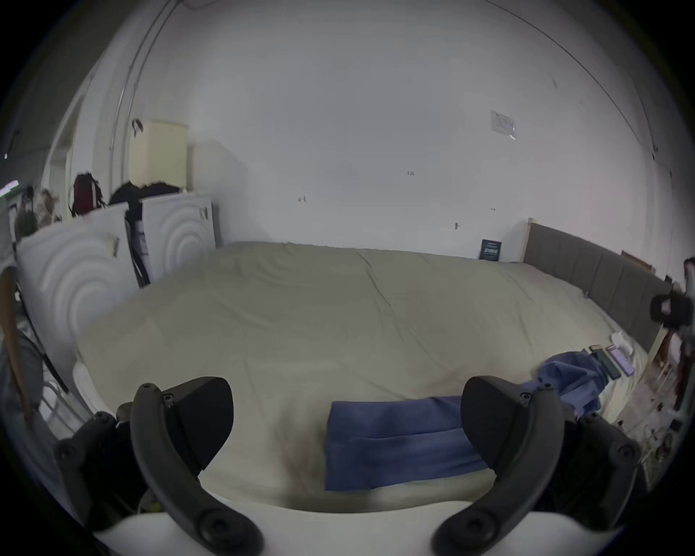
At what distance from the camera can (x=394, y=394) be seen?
30.3 cm

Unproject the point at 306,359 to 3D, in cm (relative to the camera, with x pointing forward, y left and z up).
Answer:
(38.0, 8.2, -16.0)

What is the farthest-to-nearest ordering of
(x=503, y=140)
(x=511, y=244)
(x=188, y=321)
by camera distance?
(x=511, y=244) → (x=503, y=140) → (x=188, y=321)

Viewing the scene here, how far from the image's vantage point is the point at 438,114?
0.911 meters

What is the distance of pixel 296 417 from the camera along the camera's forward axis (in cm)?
25.9

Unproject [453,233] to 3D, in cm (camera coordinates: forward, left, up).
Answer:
(117.7, -66.9, 28.7)

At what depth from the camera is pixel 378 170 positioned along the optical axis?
3.596 feet

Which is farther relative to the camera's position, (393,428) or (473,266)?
(473,266)

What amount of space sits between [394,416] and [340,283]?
514mm

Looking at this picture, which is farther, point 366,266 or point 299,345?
point 366,266

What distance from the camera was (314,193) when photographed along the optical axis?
1.184m

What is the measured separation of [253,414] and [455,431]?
12.01 inches

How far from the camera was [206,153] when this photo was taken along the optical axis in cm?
112.1

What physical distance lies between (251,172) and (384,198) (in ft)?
2.925

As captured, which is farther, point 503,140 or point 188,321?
point 503,140

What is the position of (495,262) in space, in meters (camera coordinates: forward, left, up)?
(1.049, -0.898, 0.099)

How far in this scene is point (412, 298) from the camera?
62.0cm

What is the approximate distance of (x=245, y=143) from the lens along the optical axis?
3.567 ft

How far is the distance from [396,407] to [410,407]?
22mm

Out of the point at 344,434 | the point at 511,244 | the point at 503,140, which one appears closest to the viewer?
the point at 344,434

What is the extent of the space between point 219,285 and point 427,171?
122.6 cm

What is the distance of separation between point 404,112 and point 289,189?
0.869m

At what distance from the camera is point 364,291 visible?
0.669 meters
